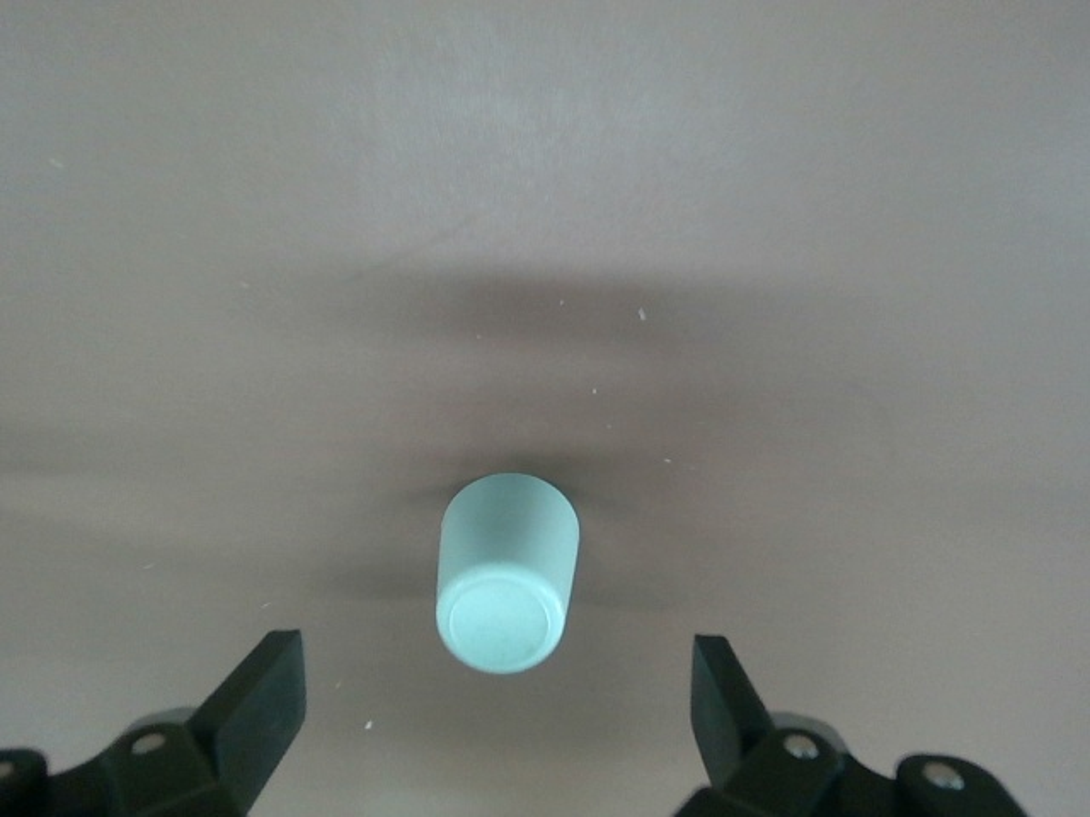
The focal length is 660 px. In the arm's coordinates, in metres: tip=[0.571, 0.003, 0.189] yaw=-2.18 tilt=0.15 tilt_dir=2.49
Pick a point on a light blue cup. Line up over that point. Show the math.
Light blue cup: pixel (508, 540)
Going straight down, the gripper lands at: (526, 429)
Gap right in the picture ≈ -0.007 m
Gap up in the picture ≈ -0.034 m
Picture right, in the arm's axes = (cos(yaw), sin(yaw)) = (cos(-2.18), sin(-2.18)) = (-0.572, -0.820)
Picture up, in the arm's axes = (-sin(yaw), cos(yaw)) = (0.820, -0.572)
Move = gap right × picture right + gap up × picture up = -0.007 × (-0.572, -0.820) + (-0.034) × (0.820, -0.572) = (-0.024, 0.025) m
Target = tip + move = (0.571, 0.003) + (-0.024, 0.025) = (0.547, 0.028) m
Length of the move = √((-0.024)² + 0.025²) = 0.035 m
Lined up to begin with (within 0.02 m)? 0.035 ≥ 0.02, so no
